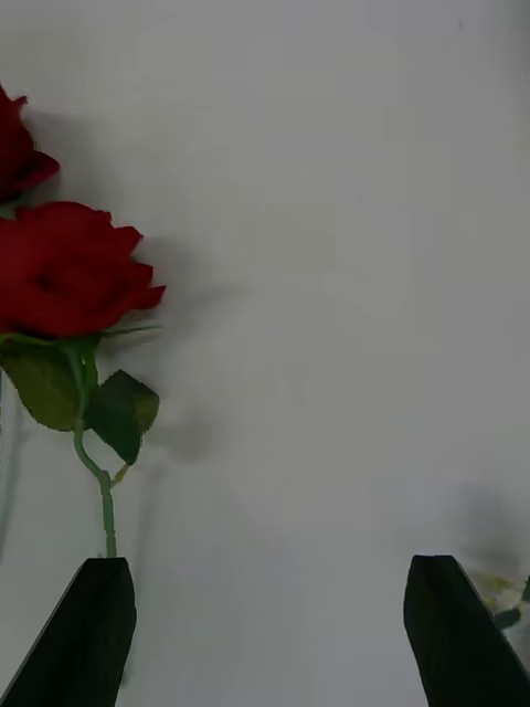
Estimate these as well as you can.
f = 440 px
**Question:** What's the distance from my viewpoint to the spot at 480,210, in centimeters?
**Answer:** ~20.4cm

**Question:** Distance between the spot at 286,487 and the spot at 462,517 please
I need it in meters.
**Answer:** ~0.095m

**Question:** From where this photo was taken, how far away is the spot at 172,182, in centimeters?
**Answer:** ~23.5cm

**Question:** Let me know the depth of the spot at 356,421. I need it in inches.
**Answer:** ~9.2in

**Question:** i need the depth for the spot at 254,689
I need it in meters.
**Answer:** ~0.276m

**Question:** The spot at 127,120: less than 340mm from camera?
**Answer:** yes

